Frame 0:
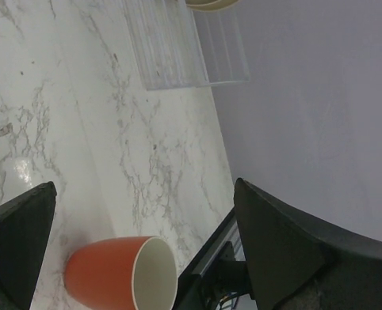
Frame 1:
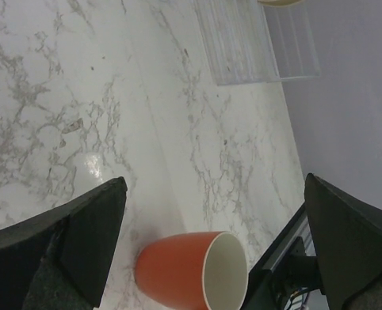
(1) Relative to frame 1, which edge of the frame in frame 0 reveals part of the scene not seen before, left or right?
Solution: right
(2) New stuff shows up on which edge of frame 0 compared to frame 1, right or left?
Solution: right
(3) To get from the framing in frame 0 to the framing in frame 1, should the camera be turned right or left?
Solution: left
